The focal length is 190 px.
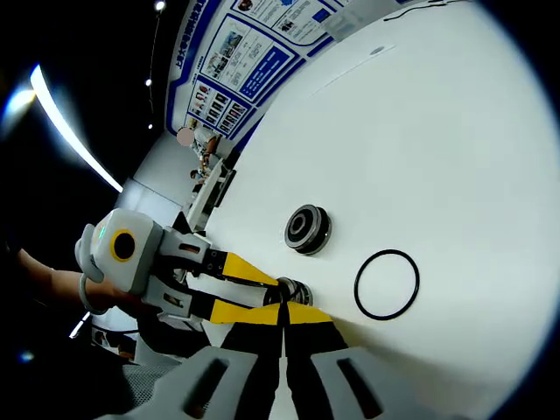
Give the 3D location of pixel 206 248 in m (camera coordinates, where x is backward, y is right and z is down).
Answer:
(-0.153, -0.069, 0.028)

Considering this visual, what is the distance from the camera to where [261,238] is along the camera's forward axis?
24.9 cm

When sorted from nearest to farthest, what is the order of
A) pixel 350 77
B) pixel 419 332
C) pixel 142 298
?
1. pixel 419 332
2. pixel 142 298
3. pixel 350 77

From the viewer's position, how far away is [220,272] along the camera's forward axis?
0.459 ft

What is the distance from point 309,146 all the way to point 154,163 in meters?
4.88

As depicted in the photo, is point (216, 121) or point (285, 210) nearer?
point (285, 210)

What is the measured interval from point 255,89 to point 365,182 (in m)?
2.79

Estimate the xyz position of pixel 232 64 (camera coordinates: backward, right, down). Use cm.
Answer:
(-182.0, -69.7, -207.2)

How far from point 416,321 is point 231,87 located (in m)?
3.08

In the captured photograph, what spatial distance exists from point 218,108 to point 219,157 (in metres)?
1.31

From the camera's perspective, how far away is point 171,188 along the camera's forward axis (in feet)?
12.73

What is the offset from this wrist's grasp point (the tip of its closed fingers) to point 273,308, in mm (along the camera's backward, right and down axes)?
(25, -10, -7)

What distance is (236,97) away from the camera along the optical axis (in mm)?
2430

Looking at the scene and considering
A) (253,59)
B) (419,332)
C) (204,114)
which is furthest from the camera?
(204,114)

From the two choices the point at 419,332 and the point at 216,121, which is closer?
the point at 419,332

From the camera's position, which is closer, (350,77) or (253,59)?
(350,77)

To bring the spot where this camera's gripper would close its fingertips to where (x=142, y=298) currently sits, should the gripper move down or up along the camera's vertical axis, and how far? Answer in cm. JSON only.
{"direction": "down", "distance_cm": 1.9}

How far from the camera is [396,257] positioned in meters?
0.10

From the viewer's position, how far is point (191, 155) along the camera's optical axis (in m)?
4.10

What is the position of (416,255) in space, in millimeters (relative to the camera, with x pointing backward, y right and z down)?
(-85, 76, 23)

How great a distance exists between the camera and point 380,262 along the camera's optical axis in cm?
10.3

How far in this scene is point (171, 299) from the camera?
13.3 cm

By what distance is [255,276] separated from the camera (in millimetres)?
138

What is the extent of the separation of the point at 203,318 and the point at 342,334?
105 millimetres

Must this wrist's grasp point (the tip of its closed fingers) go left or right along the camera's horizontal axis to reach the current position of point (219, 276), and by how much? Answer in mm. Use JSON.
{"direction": "left", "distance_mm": 57}

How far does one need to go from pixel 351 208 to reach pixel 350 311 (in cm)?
8.1

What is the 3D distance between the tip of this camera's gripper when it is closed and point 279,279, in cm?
2.2
